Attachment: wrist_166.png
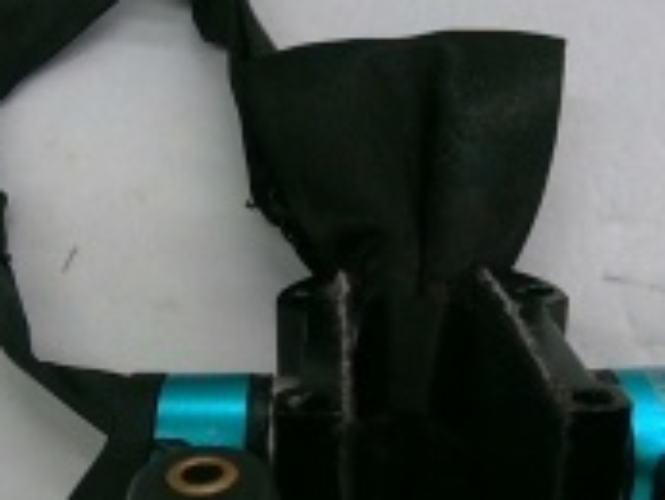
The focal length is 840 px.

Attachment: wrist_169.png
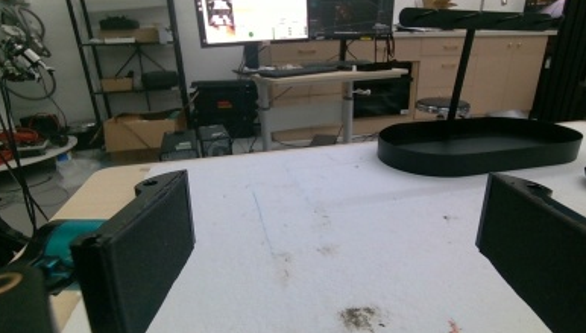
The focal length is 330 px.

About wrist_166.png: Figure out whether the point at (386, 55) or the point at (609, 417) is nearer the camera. The point at (609, 417)
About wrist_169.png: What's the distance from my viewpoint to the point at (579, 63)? 137.1cm
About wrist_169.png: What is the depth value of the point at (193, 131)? 181.2cm
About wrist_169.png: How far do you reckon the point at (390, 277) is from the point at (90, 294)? 21.3cm
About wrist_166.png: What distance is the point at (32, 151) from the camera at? 14.7cm
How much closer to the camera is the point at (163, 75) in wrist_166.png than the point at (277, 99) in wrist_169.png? 250.2cm
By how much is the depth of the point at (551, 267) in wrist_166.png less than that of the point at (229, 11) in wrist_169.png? 150.3cm
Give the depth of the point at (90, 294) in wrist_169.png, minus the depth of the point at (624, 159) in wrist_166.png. -7.4cm
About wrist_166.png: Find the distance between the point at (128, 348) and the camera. 12.6cm
